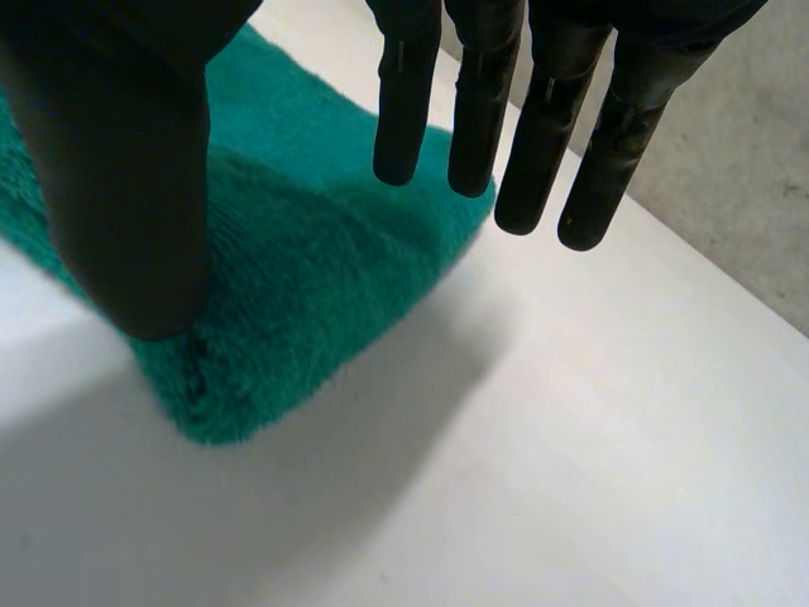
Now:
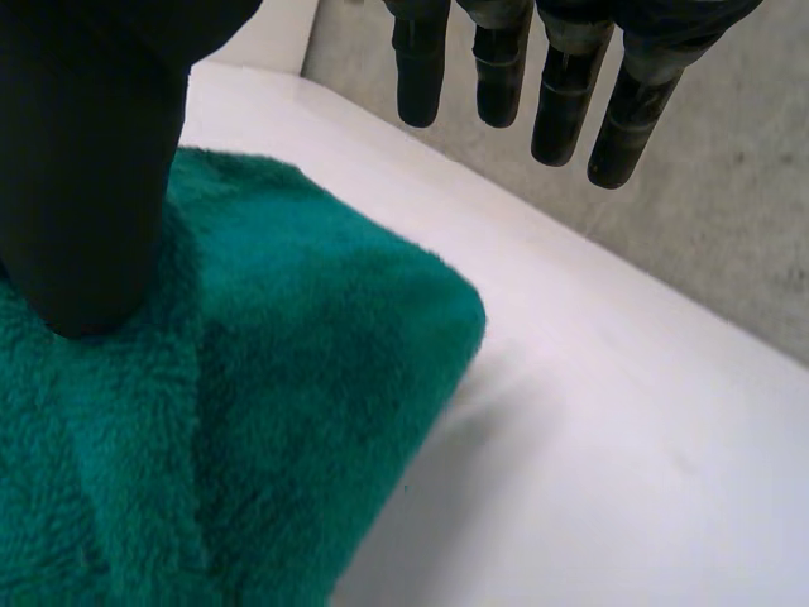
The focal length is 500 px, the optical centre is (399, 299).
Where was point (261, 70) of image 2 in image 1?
out of view
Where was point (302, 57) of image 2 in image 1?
out of view
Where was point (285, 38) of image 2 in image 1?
out of view
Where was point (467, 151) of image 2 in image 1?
out of view
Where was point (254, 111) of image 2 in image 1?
out of view
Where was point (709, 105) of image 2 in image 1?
out of view
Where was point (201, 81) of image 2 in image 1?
out of view
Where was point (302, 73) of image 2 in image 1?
out of view
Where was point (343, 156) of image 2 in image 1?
out of view
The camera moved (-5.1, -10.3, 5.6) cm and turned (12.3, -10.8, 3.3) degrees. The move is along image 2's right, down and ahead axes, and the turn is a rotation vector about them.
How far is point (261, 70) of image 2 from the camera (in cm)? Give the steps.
In image 1: out of view, so can't triangulate
Depth by eye ≈ 79.2 cm
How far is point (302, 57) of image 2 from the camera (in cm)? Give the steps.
In image 1: out of view, so can't triangulate
Depth by eye ≈ 84.7 cm
